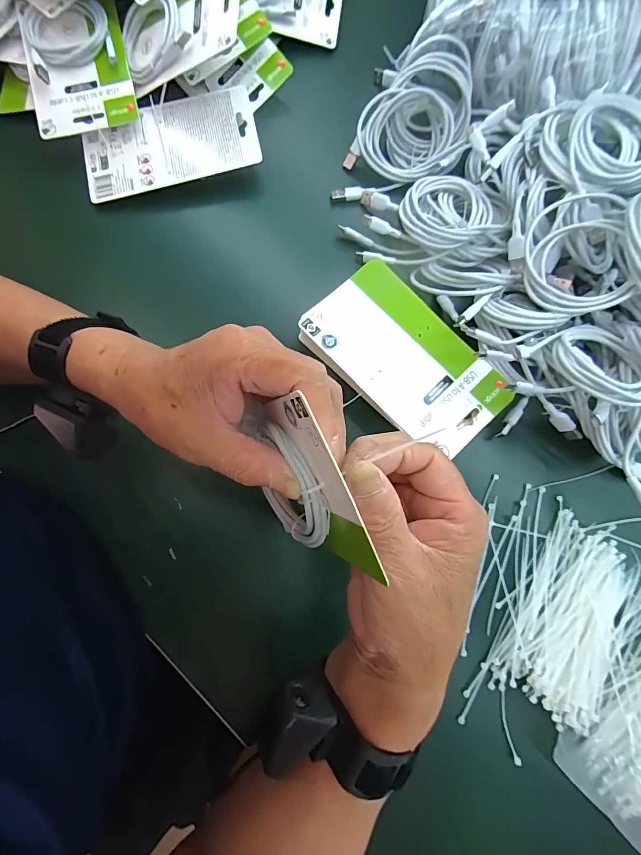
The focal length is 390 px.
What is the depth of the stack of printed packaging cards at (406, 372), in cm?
35.4
